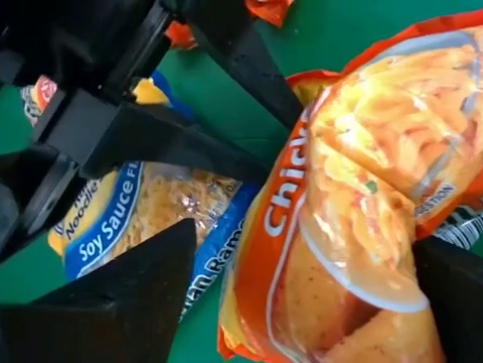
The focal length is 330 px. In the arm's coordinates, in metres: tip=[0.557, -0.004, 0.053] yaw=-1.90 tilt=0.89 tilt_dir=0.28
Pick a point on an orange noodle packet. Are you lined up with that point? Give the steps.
Orange noodle packet: at (446, 119)
Spot straight below the gripper: (295, 233)
Error right in the picture ≈ 0.051 m
Error up in the picture ≈ 0.018 m
Picture right, in the arm's axes = (cos(yaw), sin(yaw)) = (cos(-1.90), sin(-1.90)) = (-0.323, -0.946)
Picture up, in the arm's axes = (-sin(yaw), cos(yaw)) = (0.946, -0.323)
Move = error right × picture right + error up × picture up = 0.051 × (-0.323, -0.946) + 0.018 × (0.946, -0.323) = (0.001, -0.054) m
Goal = tip + move = (0.557, -0.004) + (0.001, -0.054) = (0.558, -0.058) m
Distance to move = √(0.001² + (-0.054)²) = 0.054 m
Lined up (within 0.02 m)? 0.054 ≥ 0.02, so no
